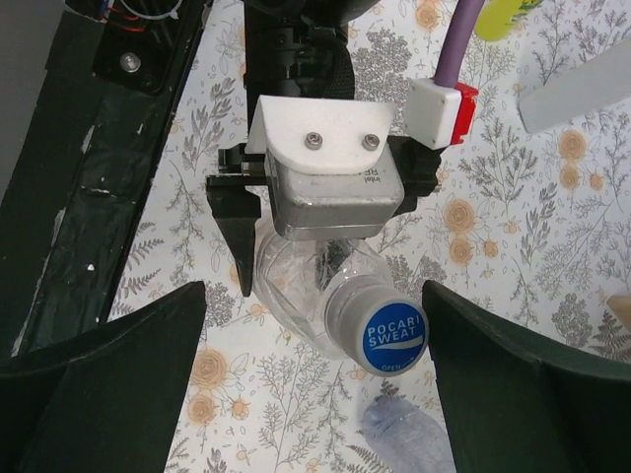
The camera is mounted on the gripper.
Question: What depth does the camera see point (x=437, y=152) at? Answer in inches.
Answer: about 5.2 in

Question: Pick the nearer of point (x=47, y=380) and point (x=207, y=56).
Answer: point (x=47, y=380)

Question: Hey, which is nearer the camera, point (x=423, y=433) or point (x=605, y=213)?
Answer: point (x=423, y=433)

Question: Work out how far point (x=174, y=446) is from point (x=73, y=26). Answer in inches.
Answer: about 17.3 in

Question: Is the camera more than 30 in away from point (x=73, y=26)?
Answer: no

